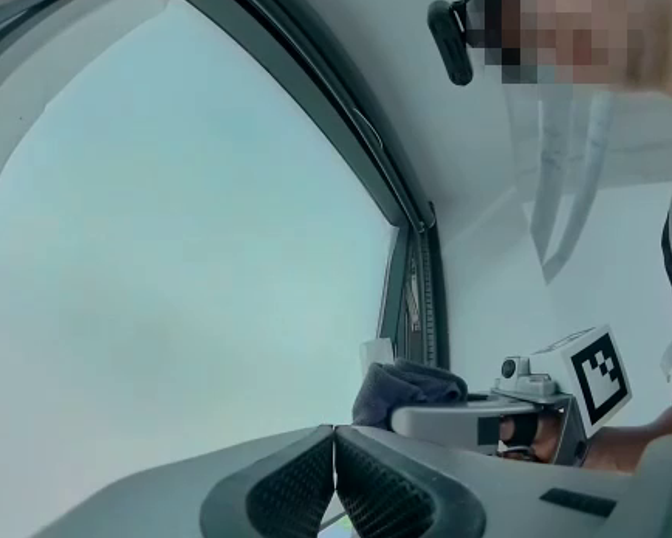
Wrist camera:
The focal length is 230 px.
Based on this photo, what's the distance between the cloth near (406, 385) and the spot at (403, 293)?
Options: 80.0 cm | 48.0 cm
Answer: 48.0 cm
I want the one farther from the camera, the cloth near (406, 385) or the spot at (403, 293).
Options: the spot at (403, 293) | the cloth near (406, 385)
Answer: the spot at (403, 293)
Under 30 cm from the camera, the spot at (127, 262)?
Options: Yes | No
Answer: Yes
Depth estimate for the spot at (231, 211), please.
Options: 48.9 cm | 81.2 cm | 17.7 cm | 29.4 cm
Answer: 29.4 cm
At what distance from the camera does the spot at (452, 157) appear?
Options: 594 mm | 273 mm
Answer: 594 mm
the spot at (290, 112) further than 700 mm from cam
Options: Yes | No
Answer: No
